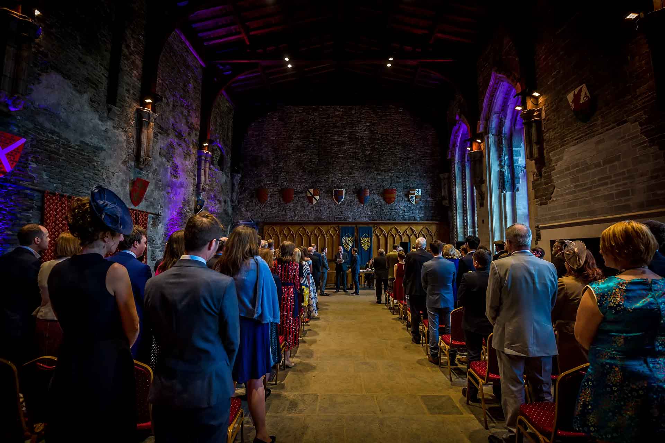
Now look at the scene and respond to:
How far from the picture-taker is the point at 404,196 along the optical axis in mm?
12977

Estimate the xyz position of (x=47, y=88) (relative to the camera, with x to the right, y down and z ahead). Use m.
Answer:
(-3.98, -1.85, 4.55)

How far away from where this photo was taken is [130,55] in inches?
250

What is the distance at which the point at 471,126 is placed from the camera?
9.20m

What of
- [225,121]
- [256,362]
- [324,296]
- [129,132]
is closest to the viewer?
[256,362]

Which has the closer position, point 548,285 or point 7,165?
point 548,285

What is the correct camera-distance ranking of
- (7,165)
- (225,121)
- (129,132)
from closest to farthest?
(7,165) < (129,132) < (225,121)

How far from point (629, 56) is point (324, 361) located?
18.3ft

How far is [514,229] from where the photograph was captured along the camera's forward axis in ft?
8.09

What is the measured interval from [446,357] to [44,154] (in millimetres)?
6151

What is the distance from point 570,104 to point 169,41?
27.8ft

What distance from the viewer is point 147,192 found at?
22.7ft

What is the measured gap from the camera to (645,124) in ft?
13.4

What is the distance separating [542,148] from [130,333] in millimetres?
7060

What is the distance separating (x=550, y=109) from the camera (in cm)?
593

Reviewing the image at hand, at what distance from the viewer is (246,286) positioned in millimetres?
2248

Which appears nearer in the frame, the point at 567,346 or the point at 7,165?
the point at 567,346

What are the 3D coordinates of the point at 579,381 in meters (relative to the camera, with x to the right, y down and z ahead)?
(1.27, 0.82, 1.68)

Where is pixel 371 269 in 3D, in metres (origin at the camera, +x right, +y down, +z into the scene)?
(1.40, 1.73, 11.86)

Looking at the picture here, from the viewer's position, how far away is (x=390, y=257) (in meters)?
7.81

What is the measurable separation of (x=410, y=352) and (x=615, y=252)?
3.58 m

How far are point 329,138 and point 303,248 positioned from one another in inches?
262

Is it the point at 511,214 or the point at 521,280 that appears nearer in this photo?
the point at 521,280
